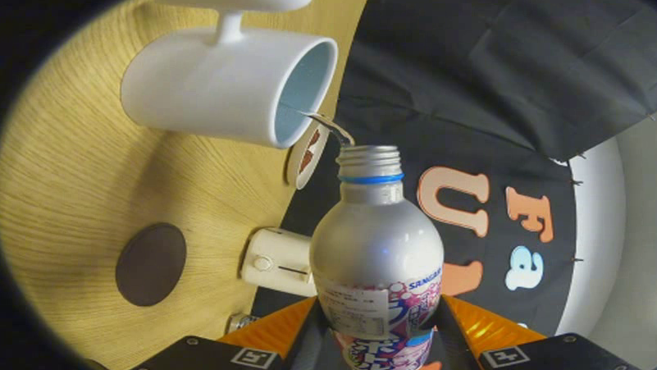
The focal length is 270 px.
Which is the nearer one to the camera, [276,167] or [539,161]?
[276,167]

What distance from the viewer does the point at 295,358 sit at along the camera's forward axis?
0.080 m

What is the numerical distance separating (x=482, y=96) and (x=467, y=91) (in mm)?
62

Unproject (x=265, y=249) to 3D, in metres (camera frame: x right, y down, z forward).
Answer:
(-0.118, 0.132, 0.468)

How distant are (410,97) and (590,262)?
155.8 centimetres

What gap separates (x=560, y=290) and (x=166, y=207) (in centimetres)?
132.0

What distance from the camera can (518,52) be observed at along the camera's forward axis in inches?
22.59

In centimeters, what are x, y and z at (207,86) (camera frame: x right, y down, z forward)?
(-4.6, -4.2, 8.6)

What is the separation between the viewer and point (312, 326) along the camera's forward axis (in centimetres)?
10.9

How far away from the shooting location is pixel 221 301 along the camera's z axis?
0.382 m

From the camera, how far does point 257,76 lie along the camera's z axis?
83mm

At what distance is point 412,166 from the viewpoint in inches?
36.36

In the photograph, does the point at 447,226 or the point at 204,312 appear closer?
the point at 204,312

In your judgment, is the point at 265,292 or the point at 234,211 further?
the point at 265,292

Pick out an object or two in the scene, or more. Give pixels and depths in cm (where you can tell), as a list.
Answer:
- round dark brown coaster [151,265]: 17.0 cm
- small round disc [307,154]
- silver aluminium bottle [374,243]: 9.8 cm
- white mug [220,91]: 8.7 cm
- wooden table [72,170]

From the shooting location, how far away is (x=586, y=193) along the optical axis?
1061 millimetres

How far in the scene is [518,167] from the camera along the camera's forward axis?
91.9cm

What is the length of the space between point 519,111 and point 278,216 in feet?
3.120
